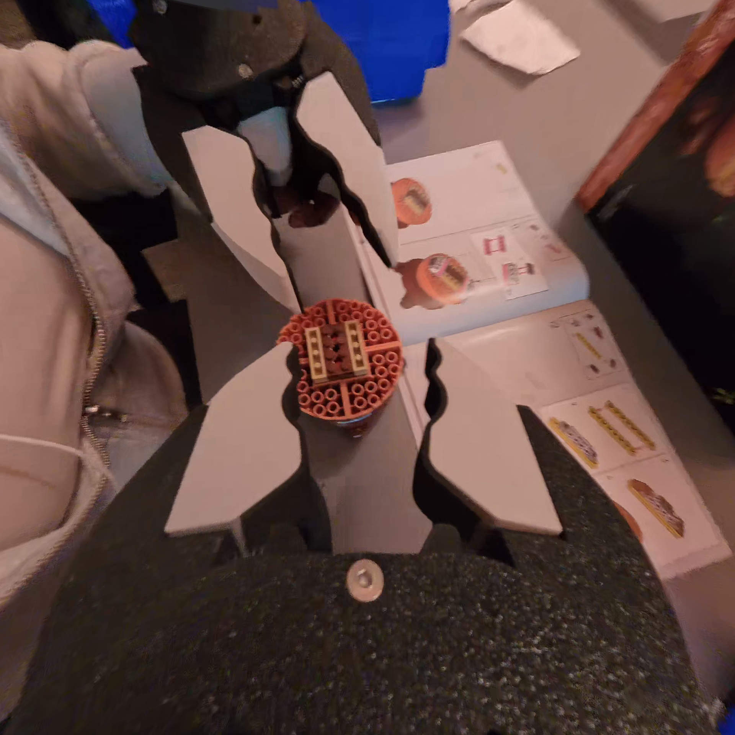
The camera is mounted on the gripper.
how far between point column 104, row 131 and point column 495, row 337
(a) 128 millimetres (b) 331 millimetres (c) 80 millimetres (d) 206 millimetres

(b)

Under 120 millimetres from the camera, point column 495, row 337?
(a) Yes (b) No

(b)

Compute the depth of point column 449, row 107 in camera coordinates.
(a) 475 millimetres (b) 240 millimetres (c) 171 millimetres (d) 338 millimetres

(d)

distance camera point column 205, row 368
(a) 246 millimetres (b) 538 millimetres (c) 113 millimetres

(a)

